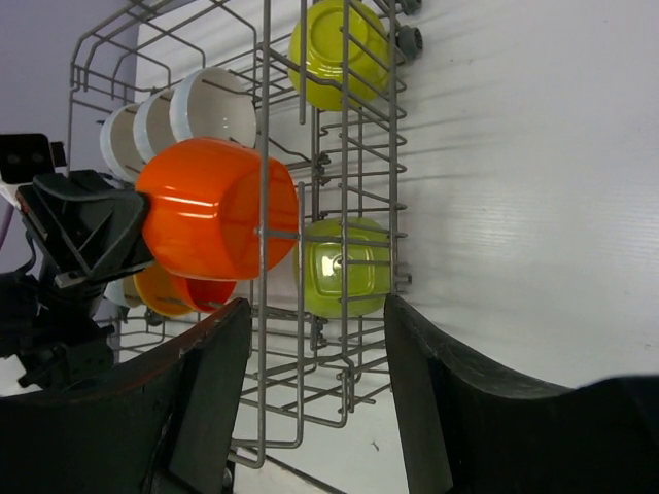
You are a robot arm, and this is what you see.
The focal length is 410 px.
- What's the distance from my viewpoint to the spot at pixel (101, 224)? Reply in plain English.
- The spot at pixel (101, 224) has a depth from the camera of 307mm.
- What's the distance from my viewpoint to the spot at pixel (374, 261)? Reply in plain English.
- The spot at pixel (374, 261) has a depth from the camera of 369mm.
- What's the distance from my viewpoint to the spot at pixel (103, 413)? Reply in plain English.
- The spot at pixel (103, 413) has a depth from the camera of 53mm.
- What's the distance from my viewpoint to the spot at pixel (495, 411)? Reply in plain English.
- The spot at pixel (495, 411) has a depth from the camera of 47mm.
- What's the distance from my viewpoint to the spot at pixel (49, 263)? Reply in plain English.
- The spot at pixel (49, 263) has a depth from the camera of 330mm.
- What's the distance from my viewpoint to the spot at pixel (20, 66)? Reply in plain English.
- The spot at pixel (20, 66) has a depth from the camera of 646mm.
